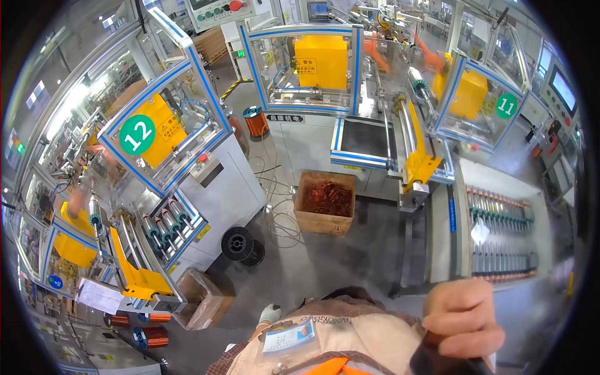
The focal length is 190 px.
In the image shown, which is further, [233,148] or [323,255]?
[323,255]

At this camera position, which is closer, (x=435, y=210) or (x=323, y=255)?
(x=435, y=210)

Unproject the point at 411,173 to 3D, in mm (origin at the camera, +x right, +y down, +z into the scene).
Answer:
(342, -57, 505)

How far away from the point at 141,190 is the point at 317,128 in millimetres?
1124

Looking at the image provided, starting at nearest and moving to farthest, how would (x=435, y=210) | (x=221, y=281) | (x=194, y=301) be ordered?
(x=435, y=210) < (x=194, y=301) < (x=221, y=281)

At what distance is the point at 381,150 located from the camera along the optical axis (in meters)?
0.750

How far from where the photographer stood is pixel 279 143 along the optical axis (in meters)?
1.166

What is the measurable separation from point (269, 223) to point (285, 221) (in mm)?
129

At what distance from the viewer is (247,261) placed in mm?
1366

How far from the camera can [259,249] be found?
4.736 ft

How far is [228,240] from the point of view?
1209 mm

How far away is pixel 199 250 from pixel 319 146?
0.986 meters

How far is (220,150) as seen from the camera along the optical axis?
87.8cm

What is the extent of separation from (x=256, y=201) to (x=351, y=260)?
0.829m

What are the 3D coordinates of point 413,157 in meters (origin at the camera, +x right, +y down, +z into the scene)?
(0.345, -0.105, 0.493)

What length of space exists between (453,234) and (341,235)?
0.877 m

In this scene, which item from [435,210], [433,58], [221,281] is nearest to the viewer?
[433,58]

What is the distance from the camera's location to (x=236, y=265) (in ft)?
4.539

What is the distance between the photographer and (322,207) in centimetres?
127.8

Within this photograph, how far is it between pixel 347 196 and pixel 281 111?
0.746 meters

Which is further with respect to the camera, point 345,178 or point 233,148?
point 345,178

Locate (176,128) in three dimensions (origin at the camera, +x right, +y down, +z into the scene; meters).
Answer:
(-0.480, -0.257, 0.625)

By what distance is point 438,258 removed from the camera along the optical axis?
0.710 metres
